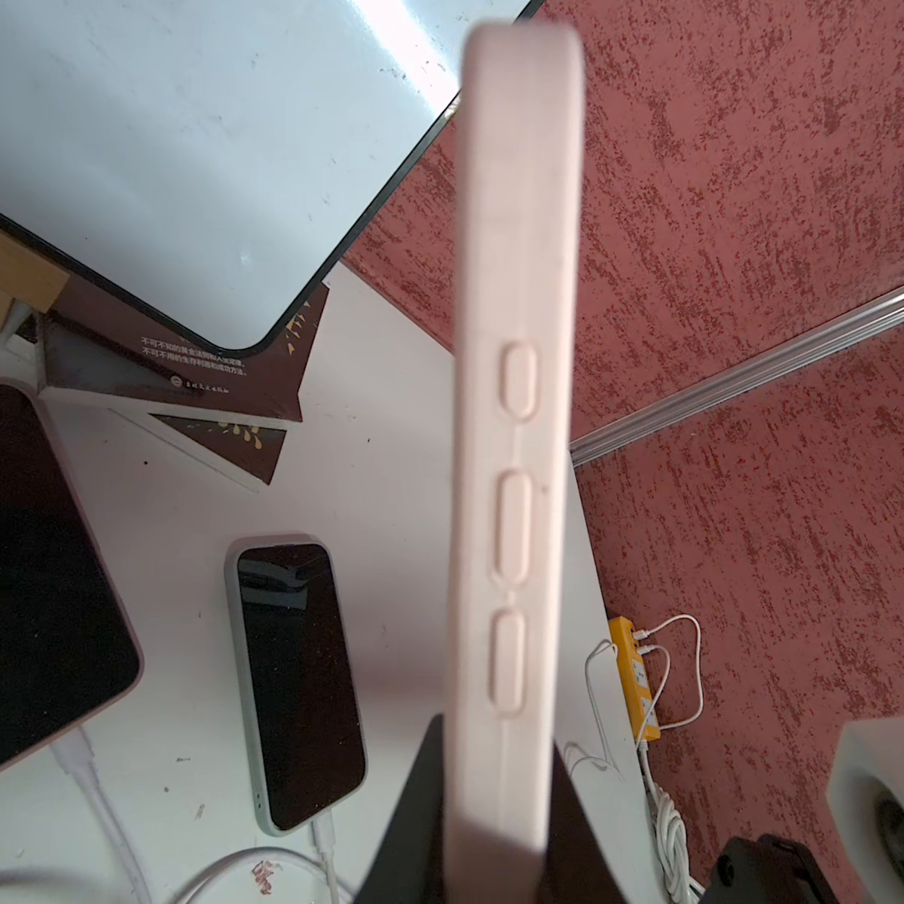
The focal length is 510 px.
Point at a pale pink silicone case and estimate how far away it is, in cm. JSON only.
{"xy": [520, 114], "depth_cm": 4.7}
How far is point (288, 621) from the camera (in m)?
0.320
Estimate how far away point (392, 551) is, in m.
0.435
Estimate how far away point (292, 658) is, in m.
0.312
